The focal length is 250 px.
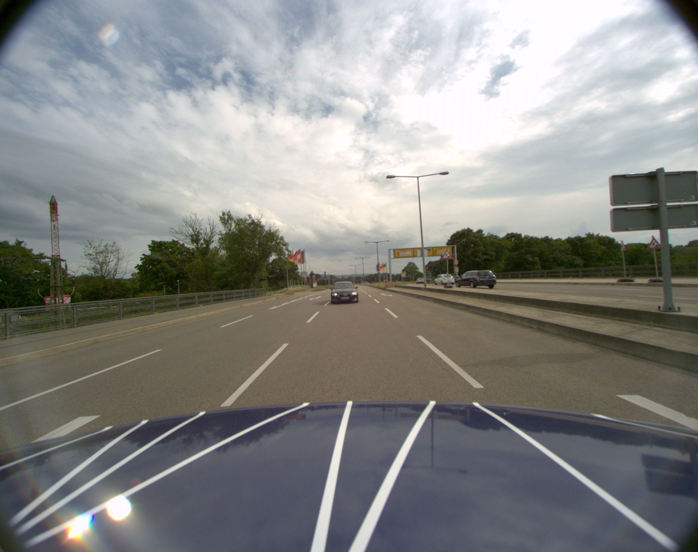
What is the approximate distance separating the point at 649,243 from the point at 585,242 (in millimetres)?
73721

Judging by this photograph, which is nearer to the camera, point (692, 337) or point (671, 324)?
point (692, 337)

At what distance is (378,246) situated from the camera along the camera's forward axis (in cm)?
5663

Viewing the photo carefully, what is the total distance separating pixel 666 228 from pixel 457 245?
5171 centimetres

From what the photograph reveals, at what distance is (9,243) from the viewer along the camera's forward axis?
41.9 m

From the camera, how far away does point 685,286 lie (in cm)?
1384

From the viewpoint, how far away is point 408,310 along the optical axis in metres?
12.0

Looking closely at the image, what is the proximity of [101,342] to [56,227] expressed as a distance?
55956 millimetres

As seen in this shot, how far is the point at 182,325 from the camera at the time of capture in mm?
11390

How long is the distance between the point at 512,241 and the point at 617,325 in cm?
6929

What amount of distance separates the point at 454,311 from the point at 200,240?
97.7 ft

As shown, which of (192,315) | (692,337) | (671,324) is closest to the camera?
(692,337)

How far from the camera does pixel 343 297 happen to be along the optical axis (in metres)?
15.2

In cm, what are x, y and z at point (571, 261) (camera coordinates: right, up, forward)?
(6012, 465, 6682)

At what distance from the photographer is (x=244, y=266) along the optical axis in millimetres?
33648

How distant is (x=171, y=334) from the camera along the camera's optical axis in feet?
30.3

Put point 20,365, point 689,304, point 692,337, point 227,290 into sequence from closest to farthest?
point 692,337
point 20,365
point 689,304
point 227,290

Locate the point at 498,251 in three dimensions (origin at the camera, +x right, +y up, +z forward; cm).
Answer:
(3557, 661, 5892)

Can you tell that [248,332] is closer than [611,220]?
No

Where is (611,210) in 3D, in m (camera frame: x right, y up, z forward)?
(5.60, 1.47, 5.25)

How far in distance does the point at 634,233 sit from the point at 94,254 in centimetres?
6773

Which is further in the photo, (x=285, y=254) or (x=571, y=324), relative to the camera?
(x=285, y=254)

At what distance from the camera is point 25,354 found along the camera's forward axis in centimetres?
669
